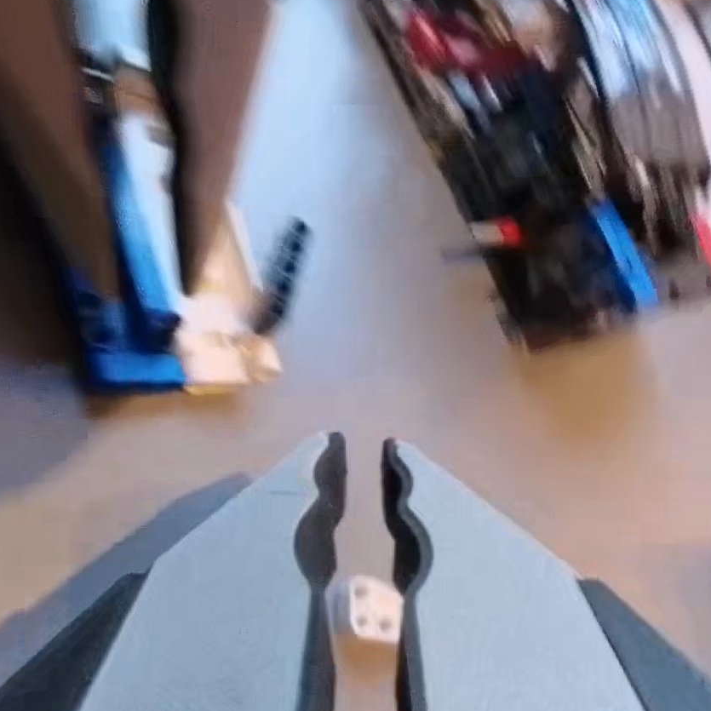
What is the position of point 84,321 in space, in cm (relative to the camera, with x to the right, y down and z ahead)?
(-6.4, -0.5, 17.0)

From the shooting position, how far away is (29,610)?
136mm

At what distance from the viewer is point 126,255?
17.9 centimetres

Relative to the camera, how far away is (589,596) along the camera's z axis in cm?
8.7

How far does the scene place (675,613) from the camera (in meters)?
0.249

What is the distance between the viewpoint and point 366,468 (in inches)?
8.03

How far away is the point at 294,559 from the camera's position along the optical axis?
0.094 meters

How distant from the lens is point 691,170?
0.292 meters

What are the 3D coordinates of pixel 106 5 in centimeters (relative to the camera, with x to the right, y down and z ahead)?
(-7.5, -10.0, 24.0)

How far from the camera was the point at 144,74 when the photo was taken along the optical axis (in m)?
0.228

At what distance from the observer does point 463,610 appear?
0.084 meters
